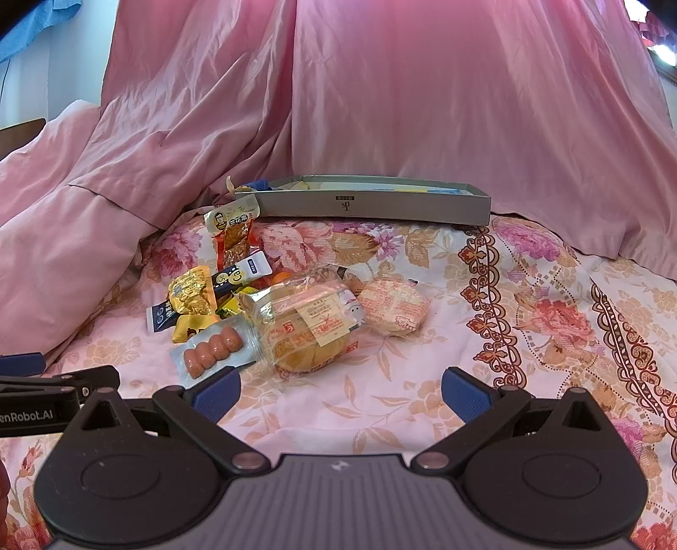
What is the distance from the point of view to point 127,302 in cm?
37.7

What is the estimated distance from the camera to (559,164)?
0.481 metres

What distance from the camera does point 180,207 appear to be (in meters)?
0.446

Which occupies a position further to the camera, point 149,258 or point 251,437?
point 149,258

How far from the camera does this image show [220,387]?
0.103 meters

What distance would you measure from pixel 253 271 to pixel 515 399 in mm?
328

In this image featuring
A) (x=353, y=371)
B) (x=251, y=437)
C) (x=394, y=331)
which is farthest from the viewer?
(x=394, y=331)

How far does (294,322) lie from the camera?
0.254 meters

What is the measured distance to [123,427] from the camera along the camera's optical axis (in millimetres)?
56

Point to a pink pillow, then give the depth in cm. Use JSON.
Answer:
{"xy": [423, 106], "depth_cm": 51.8}

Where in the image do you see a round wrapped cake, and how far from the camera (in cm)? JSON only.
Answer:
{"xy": [392, 307], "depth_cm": 31.1}

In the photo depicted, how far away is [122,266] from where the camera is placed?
359 mm

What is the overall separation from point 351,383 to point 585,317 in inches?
11.19

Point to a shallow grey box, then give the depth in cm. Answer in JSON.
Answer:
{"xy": [372, 205], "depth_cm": 36.9}

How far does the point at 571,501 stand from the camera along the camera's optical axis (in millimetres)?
35

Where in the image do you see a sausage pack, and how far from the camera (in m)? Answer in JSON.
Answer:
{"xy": [214, 349], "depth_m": 0.277}

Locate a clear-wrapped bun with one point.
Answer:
[307,330]

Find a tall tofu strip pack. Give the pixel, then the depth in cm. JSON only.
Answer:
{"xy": [231, 231], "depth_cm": 39.3}

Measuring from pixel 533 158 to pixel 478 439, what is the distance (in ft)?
2.113

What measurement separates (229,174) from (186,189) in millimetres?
97

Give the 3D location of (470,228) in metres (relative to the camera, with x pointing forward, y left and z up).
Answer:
(0.363, -0.161, 0.081)

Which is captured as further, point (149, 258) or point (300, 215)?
point (149, 258)

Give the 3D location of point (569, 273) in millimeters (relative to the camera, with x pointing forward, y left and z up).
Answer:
(305, -275, 24)
